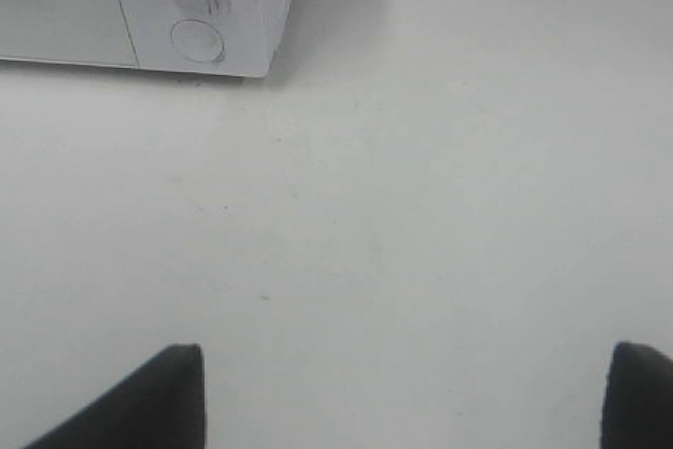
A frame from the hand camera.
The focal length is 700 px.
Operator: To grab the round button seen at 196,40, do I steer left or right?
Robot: Left.
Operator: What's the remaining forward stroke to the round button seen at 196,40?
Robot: 40.2 centimetres.
